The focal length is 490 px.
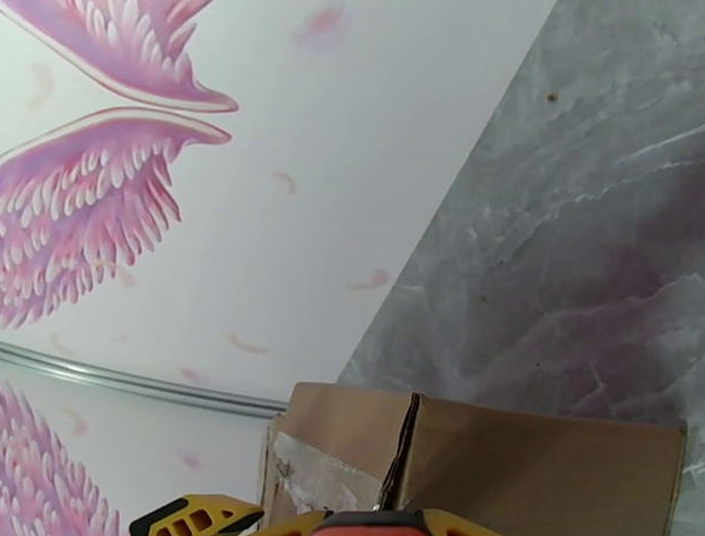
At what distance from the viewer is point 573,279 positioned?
326mm

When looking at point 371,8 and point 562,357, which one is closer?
point 562,357

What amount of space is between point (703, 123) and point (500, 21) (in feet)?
0.853

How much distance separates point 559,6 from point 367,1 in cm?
18.6

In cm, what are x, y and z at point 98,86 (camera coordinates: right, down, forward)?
(-28.8, -20.7, 46.6)

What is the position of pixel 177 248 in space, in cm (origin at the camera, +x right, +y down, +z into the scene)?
(-24.3, -2.9, 65.1)

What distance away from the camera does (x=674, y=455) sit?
7.43 inches

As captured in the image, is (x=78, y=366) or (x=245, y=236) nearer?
(x=245, y=236)

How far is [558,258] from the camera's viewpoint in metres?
0.349

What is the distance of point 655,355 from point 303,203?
1.469 ft

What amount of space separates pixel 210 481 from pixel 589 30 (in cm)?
90.4

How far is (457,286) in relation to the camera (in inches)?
19.98

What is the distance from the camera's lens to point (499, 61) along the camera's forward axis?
0.452m

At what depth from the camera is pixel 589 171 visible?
12.88 inches

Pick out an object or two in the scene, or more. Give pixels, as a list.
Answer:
- box (545,478)

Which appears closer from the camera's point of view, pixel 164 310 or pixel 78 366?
pixel 164 310

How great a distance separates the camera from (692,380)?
0.204 meters

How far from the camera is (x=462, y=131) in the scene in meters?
0.517
